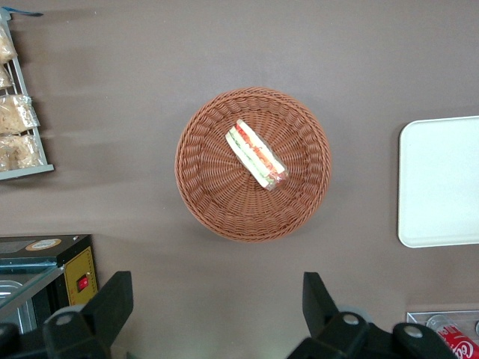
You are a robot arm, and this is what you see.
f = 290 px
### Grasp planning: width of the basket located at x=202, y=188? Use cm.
29.1 cm.

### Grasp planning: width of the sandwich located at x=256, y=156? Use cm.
5.2 cm.

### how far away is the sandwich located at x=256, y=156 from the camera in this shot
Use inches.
19.5 in.

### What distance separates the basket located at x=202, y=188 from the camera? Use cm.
59.5 cm.

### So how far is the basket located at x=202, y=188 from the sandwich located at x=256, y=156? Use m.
0.154 m.

